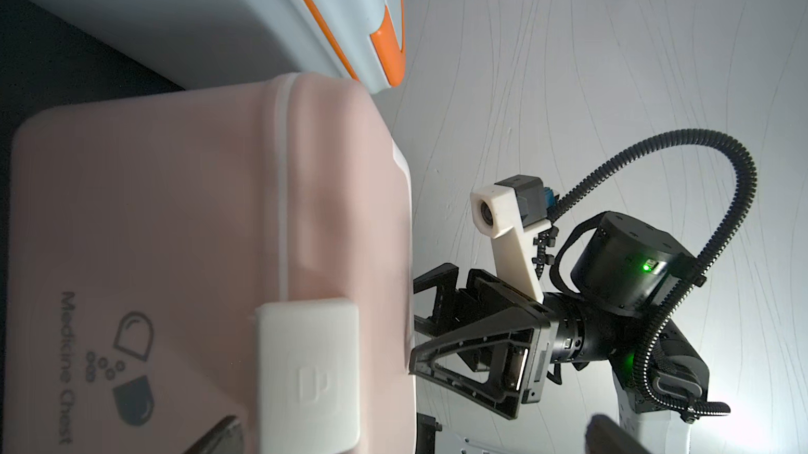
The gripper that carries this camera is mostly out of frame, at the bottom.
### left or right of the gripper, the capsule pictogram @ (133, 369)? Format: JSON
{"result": "left"}

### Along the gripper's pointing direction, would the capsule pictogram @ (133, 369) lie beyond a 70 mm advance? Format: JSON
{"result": false}

